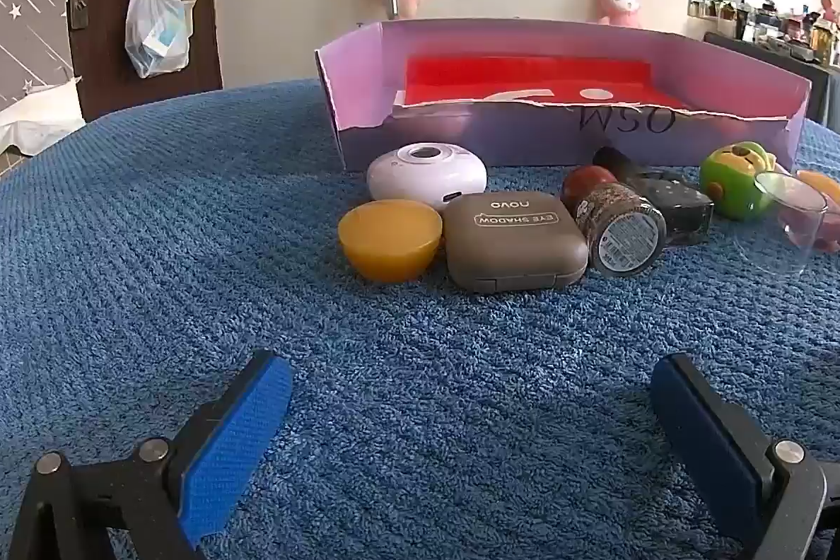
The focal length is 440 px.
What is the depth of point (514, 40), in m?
0.397
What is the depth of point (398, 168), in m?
0.181
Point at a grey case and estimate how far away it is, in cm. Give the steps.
Position in the image: (505, 242)
Endpoints: (445, 245), (582, 236)
Span in the image = sqrt((582 - 445)^2 + (245 - 236)^2) = 137 px
Real span ≈ 4.6 cm
Depth = focal length * real span / span in the image = 440 * 4.6 / 137 = 14.8 cm
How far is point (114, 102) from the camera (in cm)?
72.1
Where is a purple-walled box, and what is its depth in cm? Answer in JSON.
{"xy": [741, 99], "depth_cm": 30.5}
